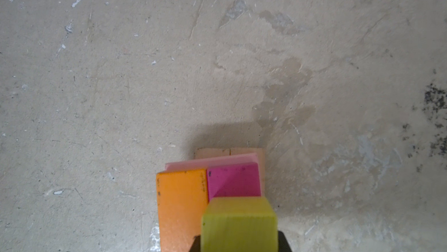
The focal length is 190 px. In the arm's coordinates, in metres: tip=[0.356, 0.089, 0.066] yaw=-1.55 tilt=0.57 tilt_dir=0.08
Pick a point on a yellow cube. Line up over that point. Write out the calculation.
Yellow cube: pixel (238, 218)
Going straight down, the gripper lands at: (231, 246)
Error right in the picture ≈ 0.004 m
Error up in the picture ≈ 0.018 m
Picture right, in the arm's axes = (cos(yaw), sin(yaw)) = (cos(-1.55), sin(-1.55)) = (0.021, -1.000)
Picture up, in the arm's axes = (-sin(yaw), cos(yaw)) = (1.000, 0.021)
Move = error right · picture right + error up · picture up = 0.004 · (0.021, -1.000) + 0.018 · (1.000, 0.021) = (0.018, -0.004) m
Target = tip + move = (0.356, 0.089) + (0.018, -0.004) = (0.374, 0.085) m
Distance to move = √(0.018² + (-0.004)²) = 0.018 m
Already lined up (within 0.02 m)? 0.018 < 0.02, so yes
